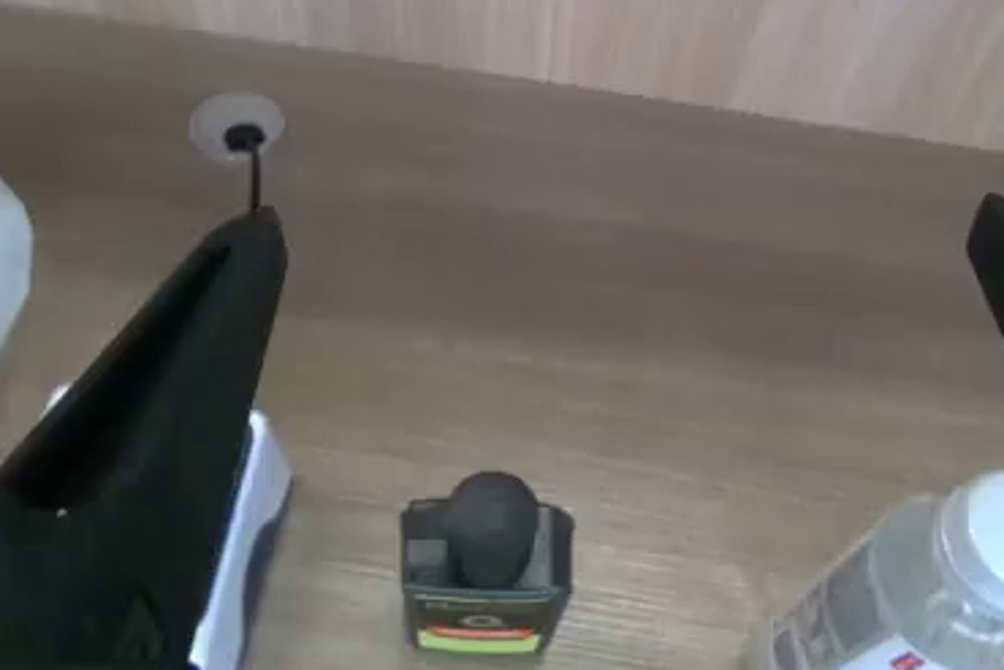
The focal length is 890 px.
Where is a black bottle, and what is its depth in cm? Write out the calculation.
Position in the image: (487, 538)
Edges: (402, 562), (568, 562)
Size in the image = 568 - 402 = 166 px
Physical size ≈ 5.9 cm
Distance = focal length × physical size / size in the image = 890 × 5.9 / 166 = 31.6 cm
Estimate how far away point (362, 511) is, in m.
0.431
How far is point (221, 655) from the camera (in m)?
0.346
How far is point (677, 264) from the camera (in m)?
0.542
